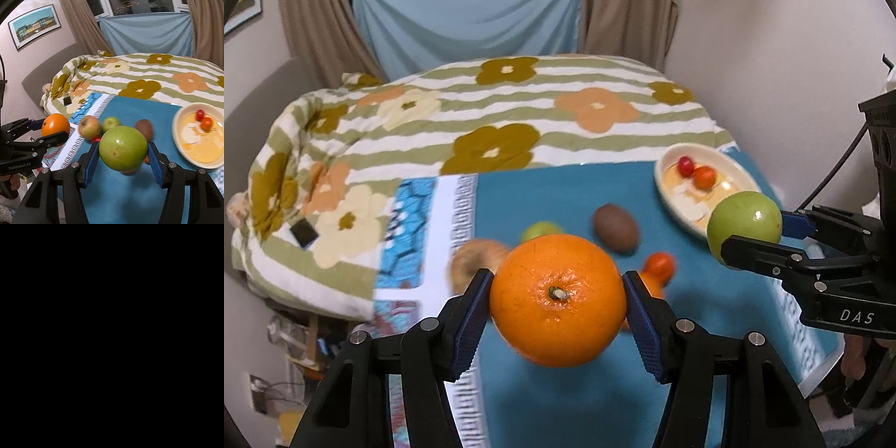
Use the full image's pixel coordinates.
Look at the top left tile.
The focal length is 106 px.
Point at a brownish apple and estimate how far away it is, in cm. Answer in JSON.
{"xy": [88, 127], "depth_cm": 27.6}
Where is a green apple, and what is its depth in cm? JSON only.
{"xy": [122, 148], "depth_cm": 8.9}
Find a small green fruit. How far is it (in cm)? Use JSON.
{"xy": [111, 122], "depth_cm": 28.4}
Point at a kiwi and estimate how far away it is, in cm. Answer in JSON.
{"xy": [144, 128], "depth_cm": 26.1}
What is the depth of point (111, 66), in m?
1.02
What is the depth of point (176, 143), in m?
0.21
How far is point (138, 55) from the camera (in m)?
1.07
